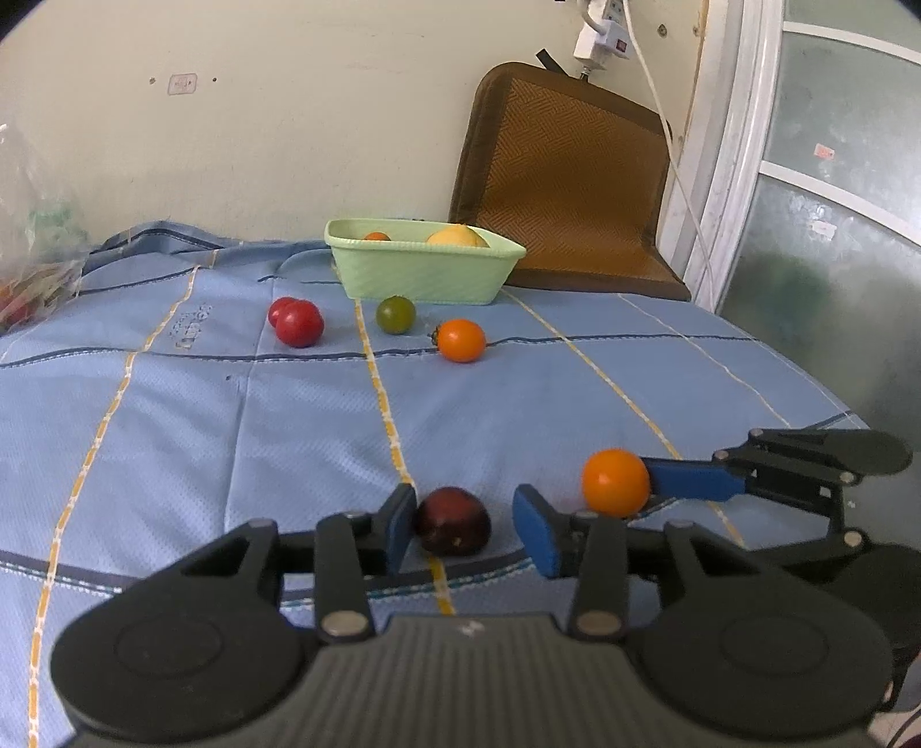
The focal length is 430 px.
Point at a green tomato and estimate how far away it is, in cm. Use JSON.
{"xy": [395, 315], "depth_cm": 28.1}
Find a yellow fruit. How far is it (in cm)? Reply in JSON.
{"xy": [459, 235], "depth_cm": 35.1}
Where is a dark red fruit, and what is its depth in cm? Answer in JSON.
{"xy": [452, 521], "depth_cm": 14.0}
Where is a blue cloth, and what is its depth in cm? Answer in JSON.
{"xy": [158, 419], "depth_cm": 17.2}
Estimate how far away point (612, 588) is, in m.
0.07
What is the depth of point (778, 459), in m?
0.15
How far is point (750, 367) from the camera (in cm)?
36.6
